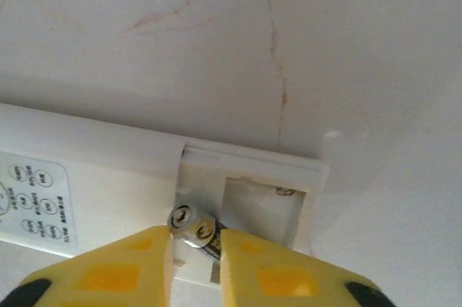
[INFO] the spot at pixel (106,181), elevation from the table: 1.7cm
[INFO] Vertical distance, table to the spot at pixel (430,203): 0.0cm
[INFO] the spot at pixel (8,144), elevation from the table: 1.7cm
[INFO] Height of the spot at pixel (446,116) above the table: 0.0cm
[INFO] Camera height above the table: 8.5cm
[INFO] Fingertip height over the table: 2.0cm
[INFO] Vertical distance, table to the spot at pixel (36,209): 1.8cm
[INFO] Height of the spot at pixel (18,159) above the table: 1.8cm
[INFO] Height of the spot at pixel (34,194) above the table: 1.8cm
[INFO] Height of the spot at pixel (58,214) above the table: 1.8cm
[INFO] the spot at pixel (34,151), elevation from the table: 1.7cm
